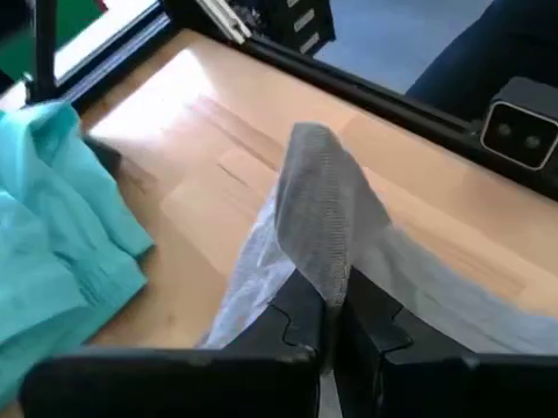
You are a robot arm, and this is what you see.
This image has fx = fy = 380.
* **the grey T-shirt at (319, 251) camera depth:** 8.5 centimeters
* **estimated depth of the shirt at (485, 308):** 21.4 centimeters
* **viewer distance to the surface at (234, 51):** 43.6 centimeters
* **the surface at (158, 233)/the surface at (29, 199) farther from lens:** the surface at (158, 233)
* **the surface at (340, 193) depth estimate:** 8.5 centimeters
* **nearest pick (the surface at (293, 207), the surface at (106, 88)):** the surface at (293, 207)
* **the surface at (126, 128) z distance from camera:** 41.7 centimeters
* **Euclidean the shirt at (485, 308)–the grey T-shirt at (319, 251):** 17.5 centimeters
